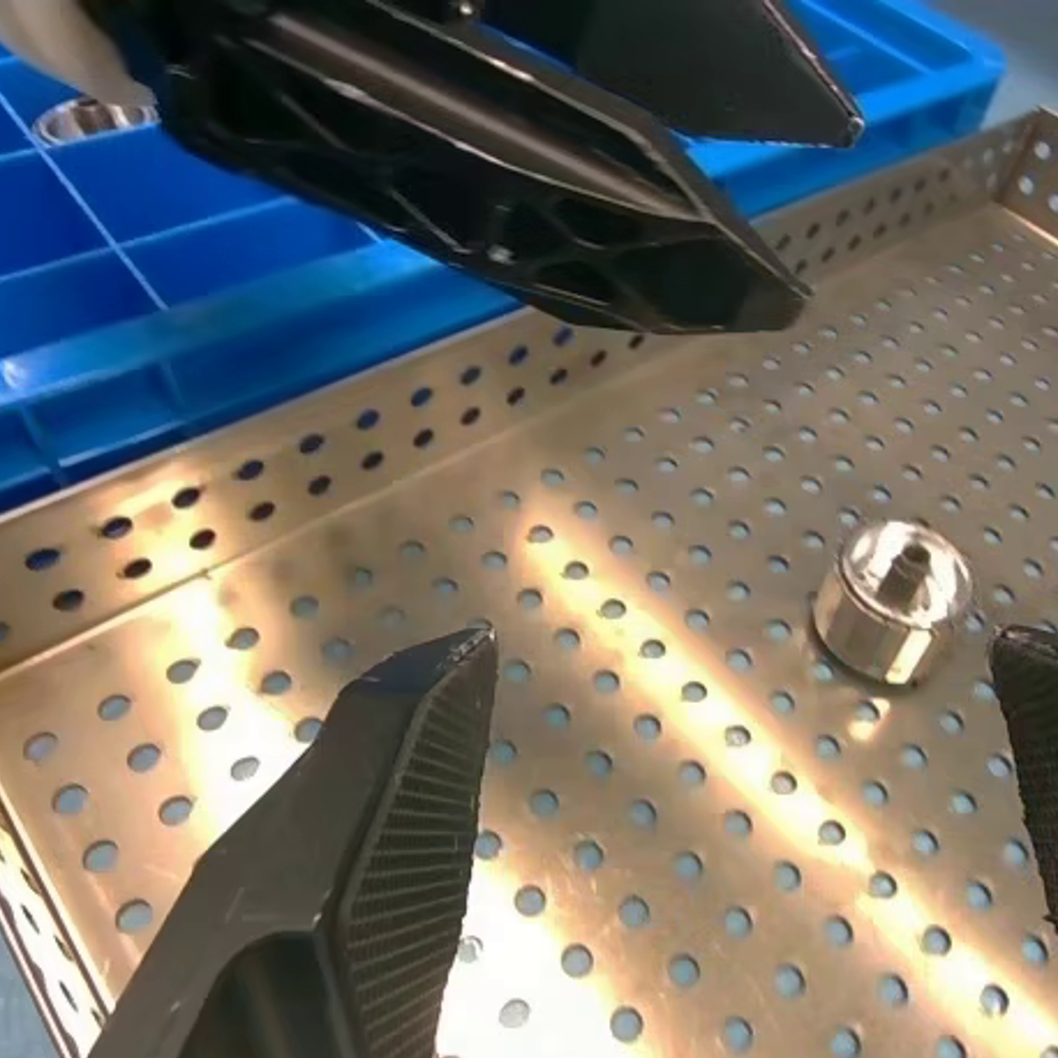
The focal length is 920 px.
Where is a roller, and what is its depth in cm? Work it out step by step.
Pixel: (892, 597)
Edges: (854, 678), (929, 529)
Size in the image = √((929 - 854)² + (678 - 529)²) = 167 px
Real size ≈ 4.3 cm
Distance = focal length · real size / size in the image = 920 · 4.3 / 167 = 23.7 cm
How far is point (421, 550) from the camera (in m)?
0.241
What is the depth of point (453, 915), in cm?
8.4
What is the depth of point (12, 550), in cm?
18.4
